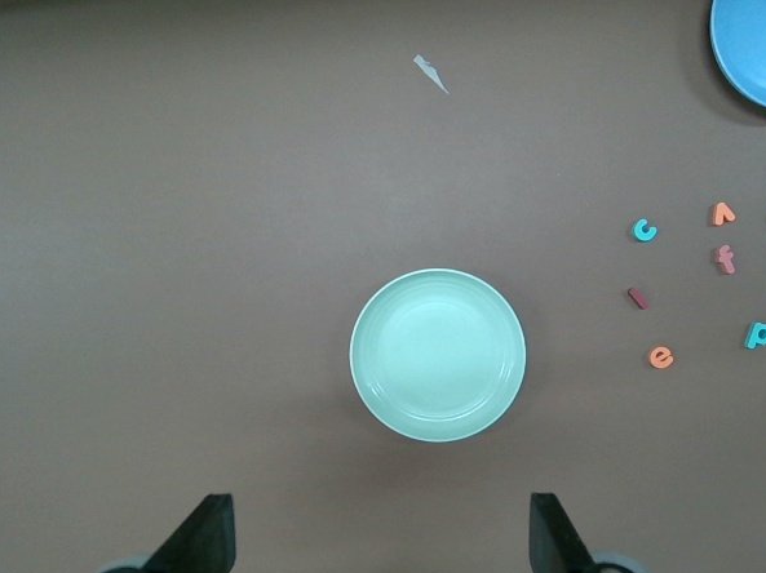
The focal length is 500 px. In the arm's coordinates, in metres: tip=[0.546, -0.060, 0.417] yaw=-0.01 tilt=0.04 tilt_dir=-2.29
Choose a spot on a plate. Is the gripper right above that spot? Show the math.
Plate: pixel (438, 342)
Where the gripper would land: (415, 326)
Error right in the picture ≈ 0.026 m
Error up in the picture ≈ -0.019 m
Picture right, in the arm's axes = (cos(yaw), sin(yaw)) = (cos(-0.01), sin(-0.01)) = (1.000, -0.010)
Picture up, in the arm's axes = (-sin(yaw), cos(yaw)) = (0.010, 1.000)
Move = error right × picture right + error up × picture up = 0.026 × (1.000, -0.010) + (-0.019) × (0.010, 1.000) = (0.026, -0.019) m
New position = tip + move = (0.546, -0.060) + (0.026, -0.019) = (0.572, -0.079) m
Distance to move = √(0.026² + (-0.019)²) = 0.032 m
Lined up (within 0.02 m)? 0.032 ≥ 0.02, so no
